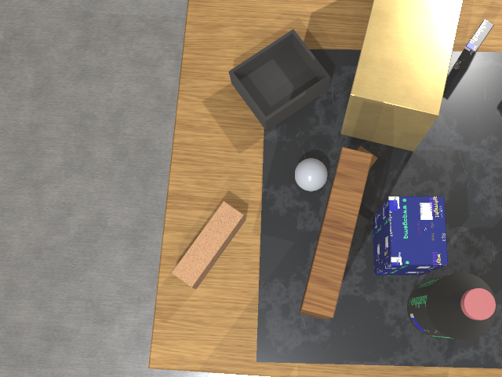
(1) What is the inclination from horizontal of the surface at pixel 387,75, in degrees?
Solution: Around 0 degrees
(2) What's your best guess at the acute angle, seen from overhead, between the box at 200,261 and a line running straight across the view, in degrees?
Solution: Around 54 degrees
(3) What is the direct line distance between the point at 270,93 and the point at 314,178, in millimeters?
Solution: Around 146 millimeters
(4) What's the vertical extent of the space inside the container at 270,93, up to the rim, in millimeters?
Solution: Around 37 millimeters
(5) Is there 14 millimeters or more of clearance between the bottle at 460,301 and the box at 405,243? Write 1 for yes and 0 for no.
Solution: 0
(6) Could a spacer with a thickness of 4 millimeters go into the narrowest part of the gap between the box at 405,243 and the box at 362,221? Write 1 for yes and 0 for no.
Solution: 1
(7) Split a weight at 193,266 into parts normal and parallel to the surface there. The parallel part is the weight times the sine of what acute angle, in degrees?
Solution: Around 0 degrees
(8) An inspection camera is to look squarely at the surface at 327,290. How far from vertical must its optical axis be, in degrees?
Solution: Around 0 degrees
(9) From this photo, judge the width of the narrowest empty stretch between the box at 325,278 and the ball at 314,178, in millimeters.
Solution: Around 14 millimeters
